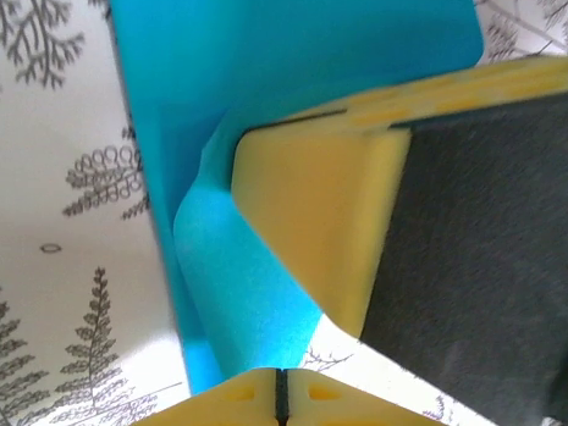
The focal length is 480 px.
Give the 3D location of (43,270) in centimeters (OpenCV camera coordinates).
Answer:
(-4.1, 1.0, 8.0)

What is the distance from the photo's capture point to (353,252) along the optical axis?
0.235 feet

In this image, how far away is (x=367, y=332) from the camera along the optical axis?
0.076 meters

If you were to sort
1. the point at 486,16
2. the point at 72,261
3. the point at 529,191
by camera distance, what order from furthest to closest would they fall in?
the point at 486,16 > the point at 72,261 > the point at 529,191

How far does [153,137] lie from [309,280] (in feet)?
0.123

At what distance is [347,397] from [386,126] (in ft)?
0.141

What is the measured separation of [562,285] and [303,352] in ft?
0.259

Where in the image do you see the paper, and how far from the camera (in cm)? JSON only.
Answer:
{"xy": [281, 45], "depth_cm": 9.6}

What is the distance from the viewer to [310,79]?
10.4 cm

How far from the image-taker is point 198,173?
9.3 cm

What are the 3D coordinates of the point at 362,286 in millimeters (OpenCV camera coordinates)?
(12, 11, 73)

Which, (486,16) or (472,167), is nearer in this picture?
(472,167)

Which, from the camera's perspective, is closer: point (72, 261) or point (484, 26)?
point (72, 261)

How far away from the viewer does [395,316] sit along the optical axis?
7.4 cm

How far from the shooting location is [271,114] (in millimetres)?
100

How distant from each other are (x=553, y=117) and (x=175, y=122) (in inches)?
2.36

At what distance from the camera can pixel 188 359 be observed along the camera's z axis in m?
0.107

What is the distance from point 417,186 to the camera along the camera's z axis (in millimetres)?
66
